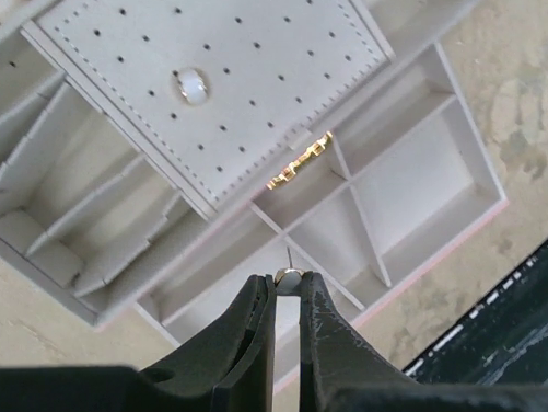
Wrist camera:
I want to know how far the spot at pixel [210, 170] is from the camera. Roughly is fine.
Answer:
Approx. 8 in
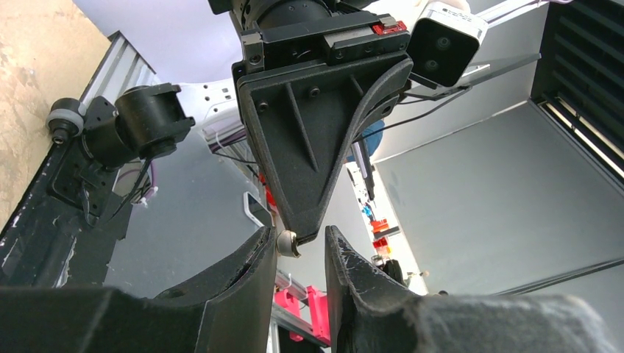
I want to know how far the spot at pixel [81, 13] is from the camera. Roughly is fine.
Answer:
Approx. 21 in
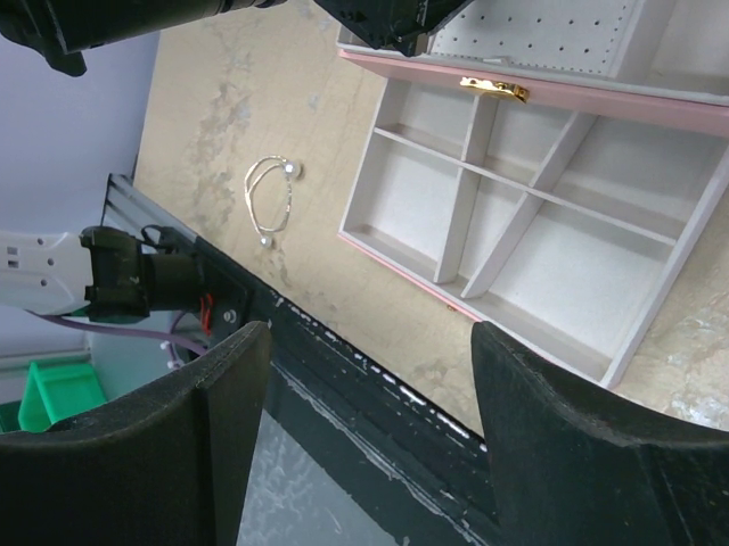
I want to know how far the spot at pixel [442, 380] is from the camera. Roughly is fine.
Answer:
Approx. 14 in
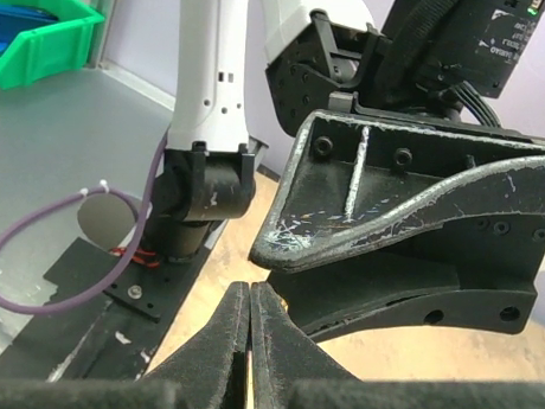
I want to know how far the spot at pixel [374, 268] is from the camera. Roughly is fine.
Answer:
Approx. 8 in
